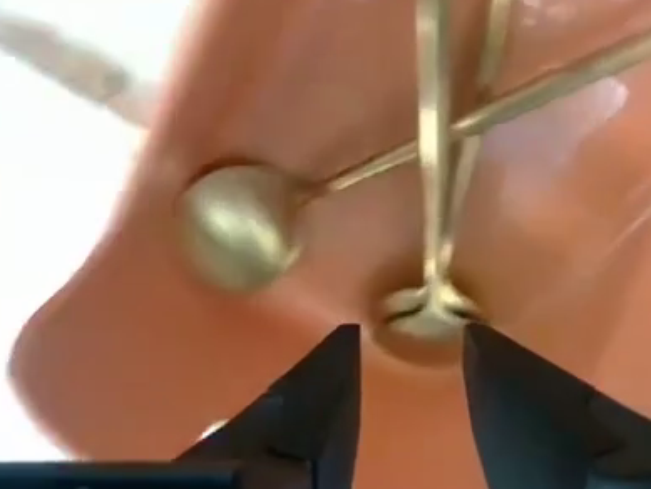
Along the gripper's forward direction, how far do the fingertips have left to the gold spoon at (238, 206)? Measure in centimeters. 5.7 cm
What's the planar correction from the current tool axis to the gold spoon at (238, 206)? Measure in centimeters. left by 4.8 cm, up by 1.5 cm
